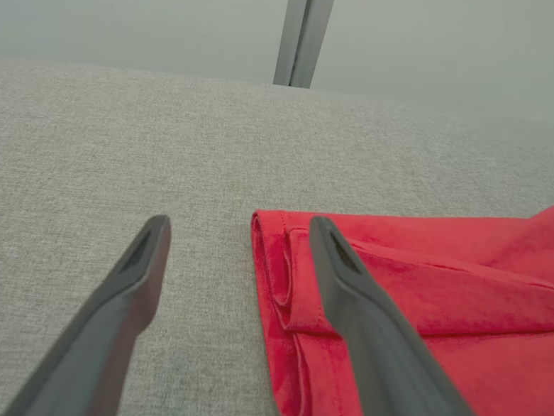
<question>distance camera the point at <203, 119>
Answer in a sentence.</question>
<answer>Relative to the camera, the point at <203, 119> sits at a depth of 28.4 centimetres.</answer>
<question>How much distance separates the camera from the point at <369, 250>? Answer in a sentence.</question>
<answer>The camera depth at the point at <369, 250> is 17.1 centimetres.</answer>
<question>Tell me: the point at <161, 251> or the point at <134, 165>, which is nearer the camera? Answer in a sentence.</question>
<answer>Between the point at <161, 251> and the point at <134, 165>, the lens is nearest to the point at <161, 251>.</answer>
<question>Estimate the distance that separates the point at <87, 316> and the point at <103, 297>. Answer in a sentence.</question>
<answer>As the crow flies, the point at <87, 316> to the point at <103, 297> is 0.6 centimetres.</answer>
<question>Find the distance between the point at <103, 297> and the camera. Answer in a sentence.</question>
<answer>The point at <103, 297> lies at roughly 6.9 centimetres from the camera.</answer>
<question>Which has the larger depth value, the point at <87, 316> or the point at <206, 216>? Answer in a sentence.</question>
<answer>Of the pair the point at <87, 316> and the point at <206, 216>, the one farther out is the point at <206, 216>.</answer>
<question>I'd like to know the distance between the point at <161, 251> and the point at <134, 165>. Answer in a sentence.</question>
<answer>The distance separating the point at <161, 251> and the point at <134, 165> is roughly 15.3 centimetres.</answer>
